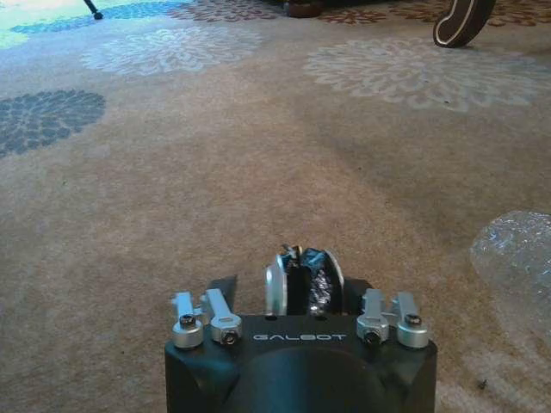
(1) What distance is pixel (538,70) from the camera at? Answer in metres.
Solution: 0.604 m.
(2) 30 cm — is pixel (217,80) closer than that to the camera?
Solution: No.
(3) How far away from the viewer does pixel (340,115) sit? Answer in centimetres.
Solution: 49.3 cm.
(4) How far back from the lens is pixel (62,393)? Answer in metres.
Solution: 0.204 m.
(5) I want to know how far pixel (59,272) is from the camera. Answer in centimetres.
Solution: 28.0 cm.
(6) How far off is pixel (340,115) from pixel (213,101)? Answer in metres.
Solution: 0.209 m.
